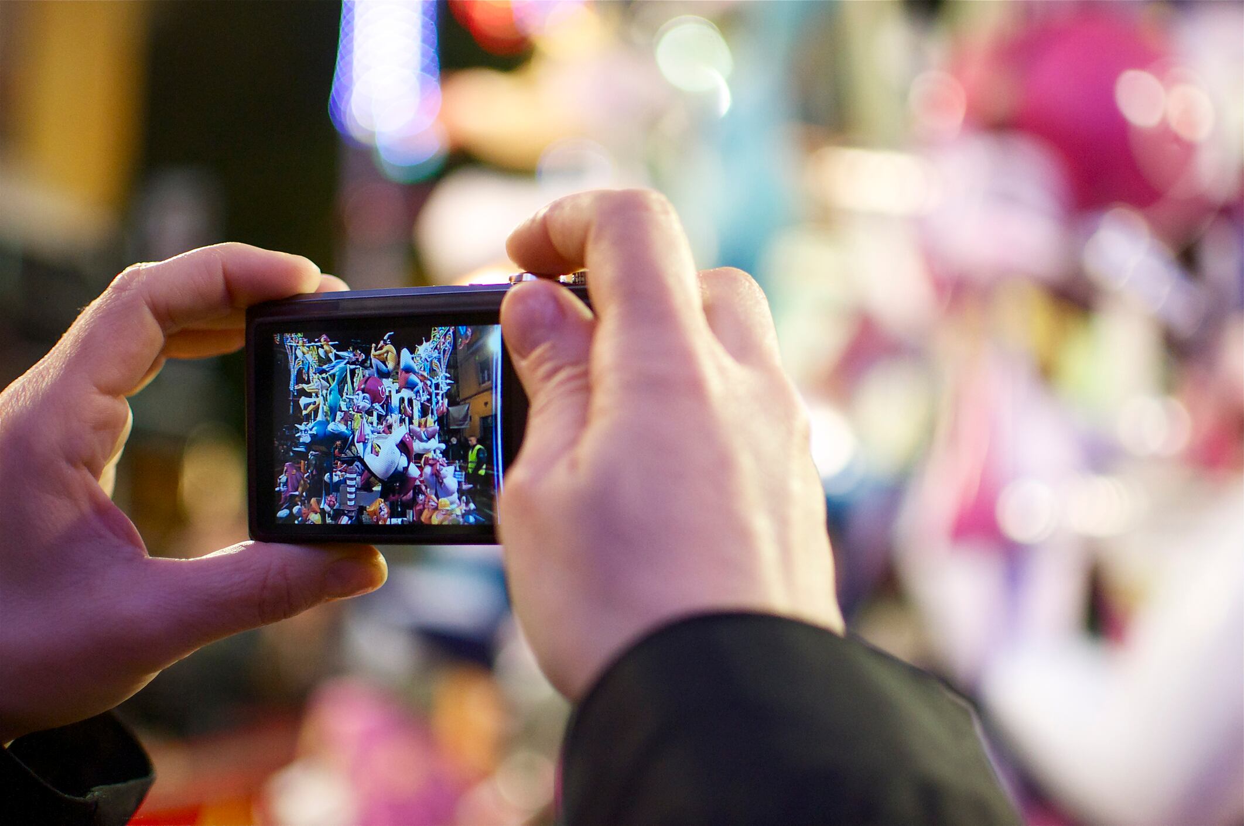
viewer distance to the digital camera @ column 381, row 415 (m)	0.223
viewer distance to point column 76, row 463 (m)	0.218
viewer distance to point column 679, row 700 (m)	0.132
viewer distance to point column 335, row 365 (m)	0.224
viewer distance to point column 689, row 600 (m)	0.142
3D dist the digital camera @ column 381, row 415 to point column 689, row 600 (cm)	10.9
